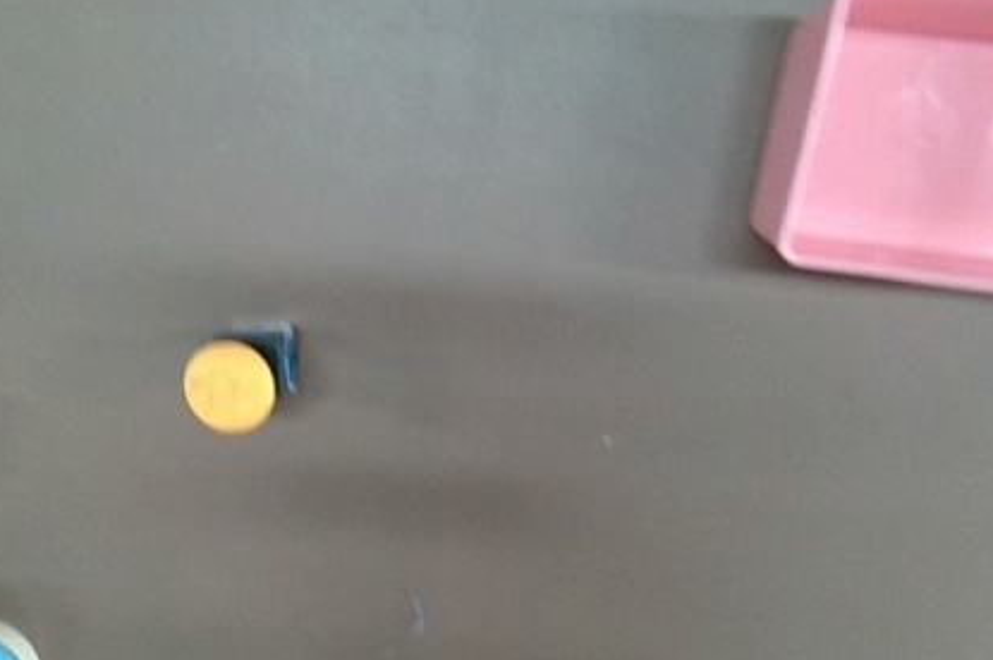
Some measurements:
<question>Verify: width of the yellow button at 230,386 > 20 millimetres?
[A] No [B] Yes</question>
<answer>B</answer>
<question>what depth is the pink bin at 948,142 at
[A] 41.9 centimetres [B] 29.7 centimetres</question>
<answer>A</answer>
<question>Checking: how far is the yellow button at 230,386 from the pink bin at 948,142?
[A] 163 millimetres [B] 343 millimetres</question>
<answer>B</answer>
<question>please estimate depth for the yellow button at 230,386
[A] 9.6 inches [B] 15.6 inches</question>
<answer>B</answer>
